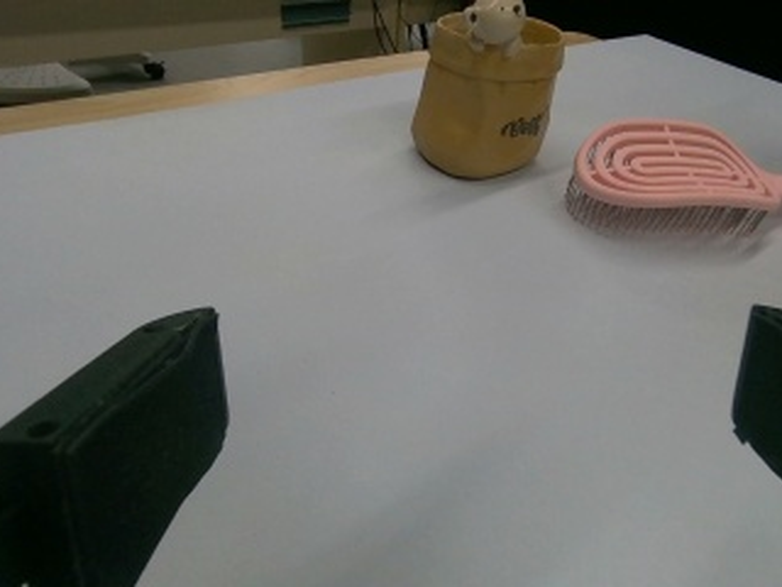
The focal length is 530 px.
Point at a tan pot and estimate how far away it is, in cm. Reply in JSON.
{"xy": [485, 94], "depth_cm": 28.7}
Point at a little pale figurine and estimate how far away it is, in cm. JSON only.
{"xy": [492, 33], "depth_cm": 26.2}
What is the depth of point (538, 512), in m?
0.16
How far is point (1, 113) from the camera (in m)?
0.36
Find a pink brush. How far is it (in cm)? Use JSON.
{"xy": [665, 177], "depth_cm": 28.9}
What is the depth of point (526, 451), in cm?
18.1
